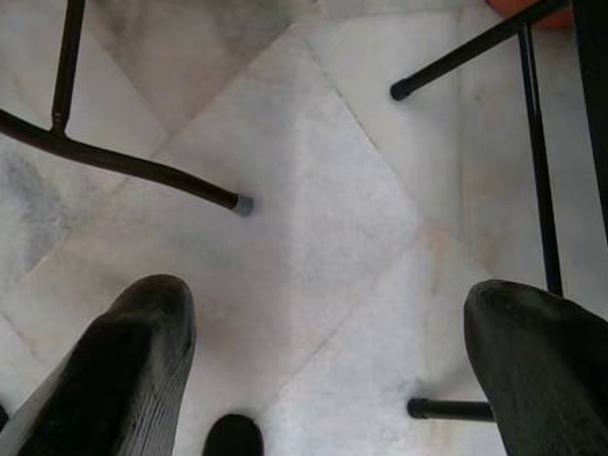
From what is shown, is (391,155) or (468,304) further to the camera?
(391,155)

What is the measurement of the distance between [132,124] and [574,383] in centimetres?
71.0

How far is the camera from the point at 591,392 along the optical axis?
0.215ft

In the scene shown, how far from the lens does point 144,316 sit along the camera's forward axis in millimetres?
77

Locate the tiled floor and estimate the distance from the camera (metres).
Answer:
(292, 182), 0.705 metres

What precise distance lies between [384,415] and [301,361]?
11.6 cm

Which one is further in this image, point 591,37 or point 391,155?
point 391,155

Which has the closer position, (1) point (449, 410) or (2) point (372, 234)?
(1) point (449, 410)

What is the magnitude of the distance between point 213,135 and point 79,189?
183 millimetres

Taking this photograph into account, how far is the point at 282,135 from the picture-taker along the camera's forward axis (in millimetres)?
721

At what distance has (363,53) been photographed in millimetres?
764

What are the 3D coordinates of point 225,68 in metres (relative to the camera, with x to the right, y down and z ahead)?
(-0.105, -0.213, 0.741)

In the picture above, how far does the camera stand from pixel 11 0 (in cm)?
75.6

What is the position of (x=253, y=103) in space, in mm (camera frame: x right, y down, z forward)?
(-68, -163, 730)

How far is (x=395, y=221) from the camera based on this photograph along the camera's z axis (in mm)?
702

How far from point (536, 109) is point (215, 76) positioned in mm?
399

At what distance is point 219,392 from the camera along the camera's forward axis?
63.1 centimetres

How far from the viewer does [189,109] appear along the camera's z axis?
723 mm
